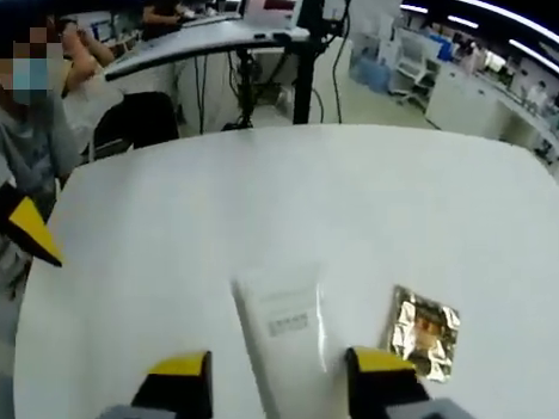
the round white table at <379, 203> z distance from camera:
0.238 m.
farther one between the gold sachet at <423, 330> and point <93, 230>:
Point <93, 230>.
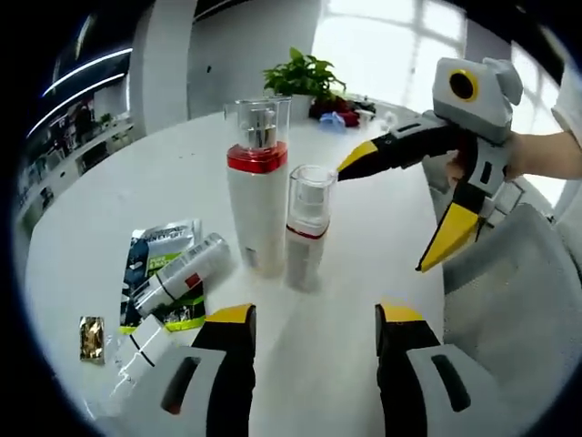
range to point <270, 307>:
0.172 m.
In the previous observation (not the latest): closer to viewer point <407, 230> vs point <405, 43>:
Point <407, 230>.
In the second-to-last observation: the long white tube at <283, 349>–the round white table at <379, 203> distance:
0.168 m.
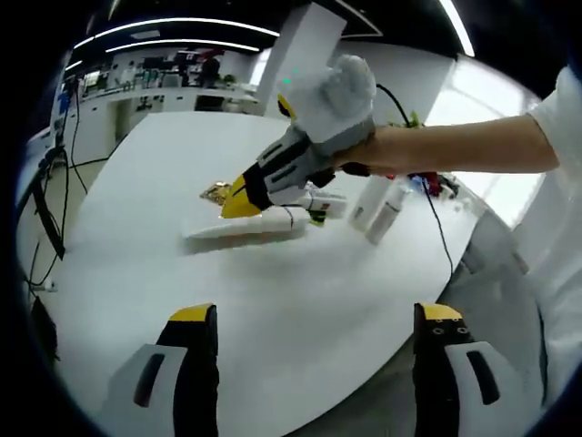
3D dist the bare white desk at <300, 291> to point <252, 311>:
0.065 m.
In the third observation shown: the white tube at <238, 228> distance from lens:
0.247 m.
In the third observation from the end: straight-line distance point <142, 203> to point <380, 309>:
0.233 m.
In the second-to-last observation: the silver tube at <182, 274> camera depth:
0.149 m.
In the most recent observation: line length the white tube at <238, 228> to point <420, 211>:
0.631 m.
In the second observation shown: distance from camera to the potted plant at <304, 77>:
0.654 m.
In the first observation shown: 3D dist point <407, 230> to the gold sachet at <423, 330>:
0.098 m.
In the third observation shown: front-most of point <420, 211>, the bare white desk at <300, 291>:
The bare white desk at <300, 291>.
